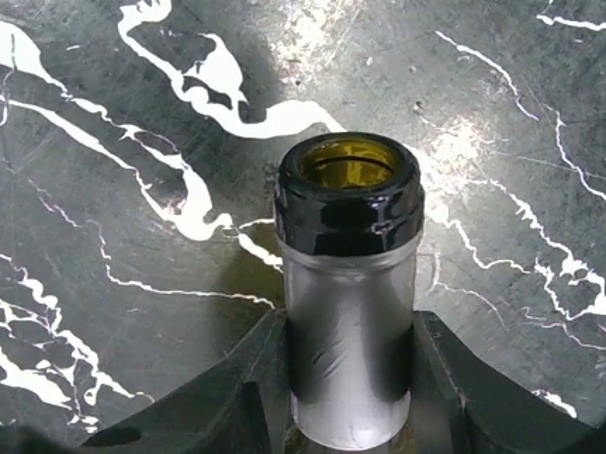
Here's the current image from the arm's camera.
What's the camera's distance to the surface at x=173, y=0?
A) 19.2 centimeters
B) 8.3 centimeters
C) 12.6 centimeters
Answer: A)
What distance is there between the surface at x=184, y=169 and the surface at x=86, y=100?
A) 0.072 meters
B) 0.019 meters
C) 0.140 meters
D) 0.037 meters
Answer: D)
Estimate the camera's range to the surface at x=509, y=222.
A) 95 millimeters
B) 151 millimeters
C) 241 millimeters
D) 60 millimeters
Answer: C)
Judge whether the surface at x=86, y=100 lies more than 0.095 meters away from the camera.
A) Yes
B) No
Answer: A)
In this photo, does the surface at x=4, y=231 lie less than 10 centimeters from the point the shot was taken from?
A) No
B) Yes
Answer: A)
